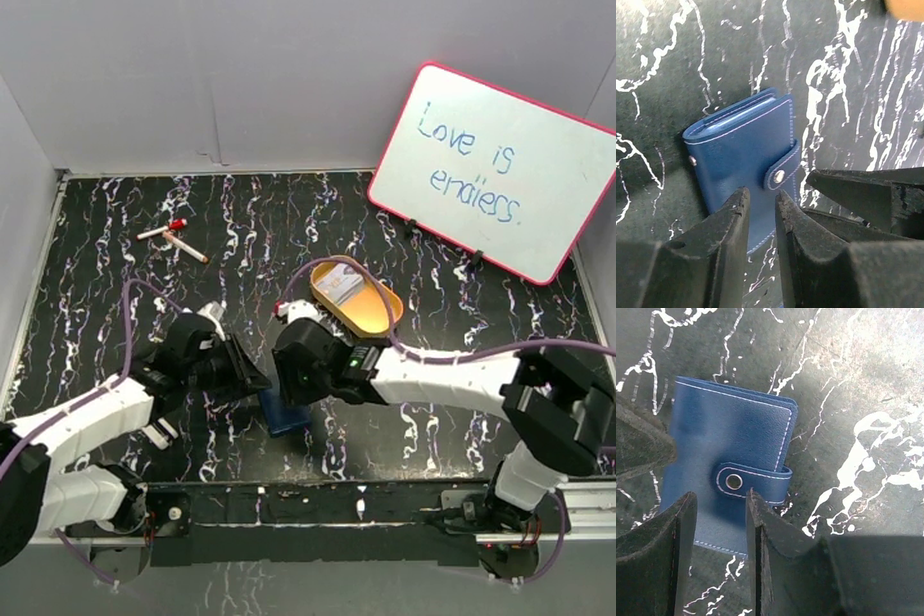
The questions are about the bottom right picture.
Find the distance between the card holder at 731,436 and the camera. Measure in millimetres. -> The camera is 162 mm from the card holder at 731,436.
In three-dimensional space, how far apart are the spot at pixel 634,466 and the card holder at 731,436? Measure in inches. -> 2.3 in or so.
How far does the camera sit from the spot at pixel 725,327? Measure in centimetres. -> It's about 16.6 cm away.
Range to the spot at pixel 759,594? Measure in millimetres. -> It's roughly 93 mm from the lens.
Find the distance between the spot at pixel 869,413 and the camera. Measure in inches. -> I'd say 6.6 in.
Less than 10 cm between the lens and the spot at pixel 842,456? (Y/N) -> N
